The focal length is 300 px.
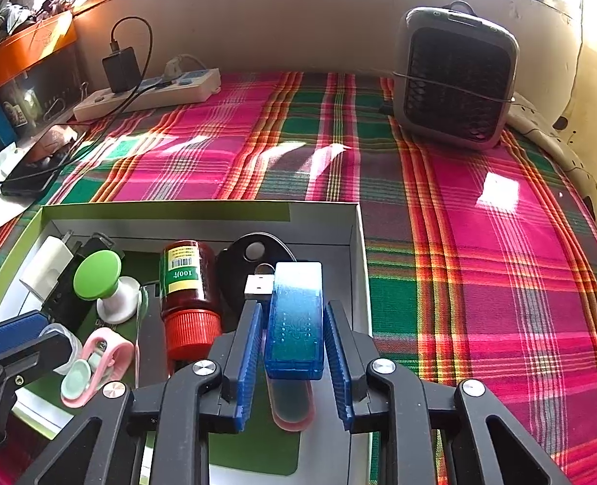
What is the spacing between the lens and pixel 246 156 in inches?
9.99

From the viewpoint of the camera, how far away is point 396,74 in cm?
24.3

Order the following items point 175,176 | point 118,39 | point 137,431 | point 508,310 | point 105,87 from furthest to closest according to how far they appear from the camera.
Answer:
point 105,87, point 118,39, point 175,176, point 508,310, point 137,431

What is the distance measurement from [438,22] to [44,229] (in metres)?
0.374

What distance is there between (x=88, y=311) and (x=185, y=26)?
0.469 meters

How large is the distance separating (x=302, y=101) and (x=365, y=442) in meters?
0.342

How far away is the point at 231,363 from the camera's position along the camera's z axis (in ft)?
0.267

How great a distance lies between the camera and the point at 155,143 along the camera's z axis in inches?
11.13

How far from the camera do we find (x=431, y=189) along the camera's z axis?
0.220 m

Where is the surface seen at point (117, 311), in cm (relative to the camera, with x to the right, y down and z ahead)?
(-10.7, 4.2, 15.1)

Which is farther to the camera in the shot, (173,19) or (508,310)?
(173,19)

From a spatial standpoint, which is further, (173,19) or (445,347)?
(173,19)

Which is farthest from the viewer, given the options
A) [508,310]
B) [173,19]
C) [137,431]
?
[173,19]

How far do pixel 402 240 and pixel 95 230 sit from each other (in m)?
0.221

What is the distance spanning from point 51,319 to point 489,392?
0.210 metres

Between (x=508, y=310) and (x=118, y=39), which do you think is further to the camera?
(x=118, y=39)

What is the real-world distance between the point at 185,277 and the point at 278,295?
4.7 centimetres

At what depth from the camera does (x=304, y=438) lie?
11.4 cm

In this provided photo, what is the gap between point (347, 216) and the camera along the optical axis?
0.164 meters

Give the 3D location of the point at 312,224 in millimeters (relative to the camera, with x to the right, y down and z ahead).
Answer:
(8, -10, 170)

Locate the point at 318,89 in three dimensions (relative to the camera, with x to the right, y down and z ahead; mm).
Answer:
(28, -202, 360)

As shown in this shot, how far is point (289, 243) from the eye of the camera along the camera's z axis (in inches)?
7.14

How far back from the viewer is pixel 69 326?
0.138 meters
